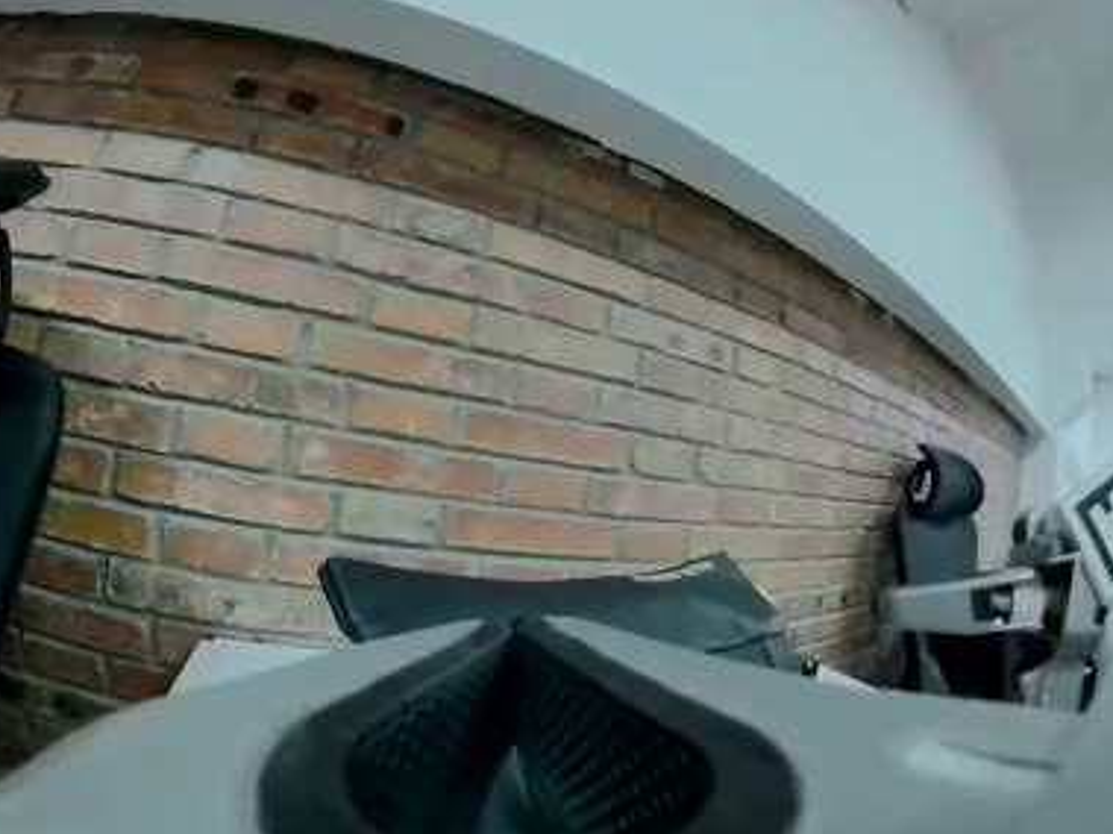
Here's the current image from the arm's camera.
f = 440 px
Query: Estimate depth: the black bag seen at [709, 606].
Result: 258 mm
